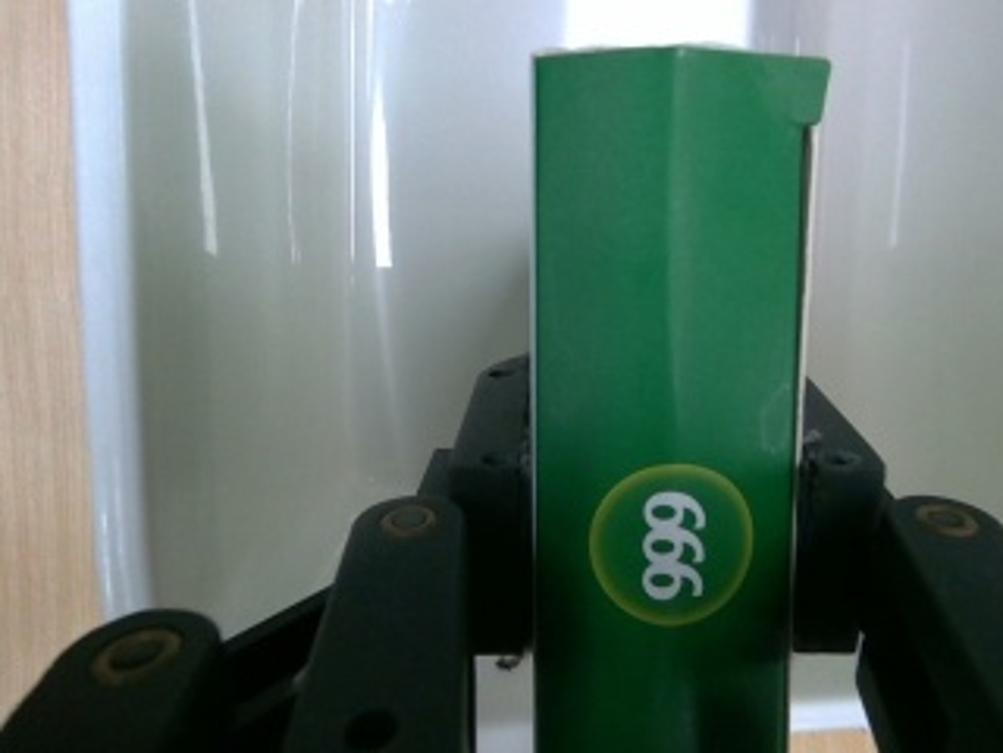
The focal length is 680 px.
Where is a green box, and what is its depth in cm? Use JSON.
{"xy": [672, 123], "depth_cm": 6.7}
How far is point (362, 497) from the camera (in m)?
0.23
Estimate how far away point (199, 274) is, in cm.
21.4
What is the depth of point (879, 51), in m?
0.23
